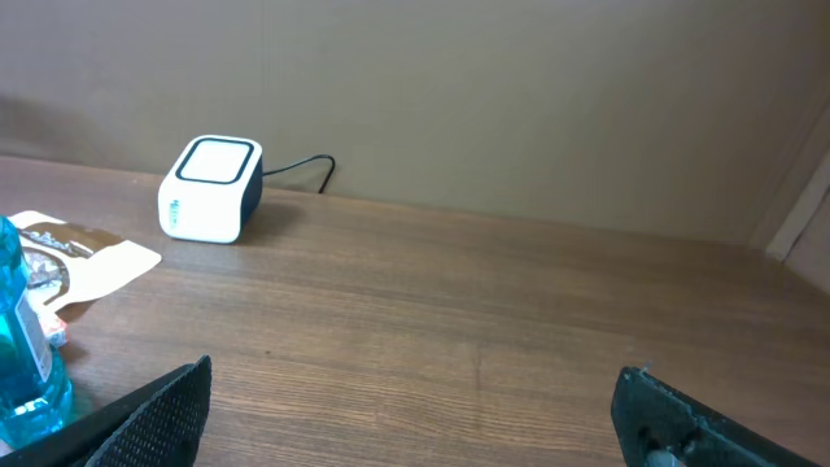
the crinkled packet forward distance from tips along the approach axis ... 26.9 cm
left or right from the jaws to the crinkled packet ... left
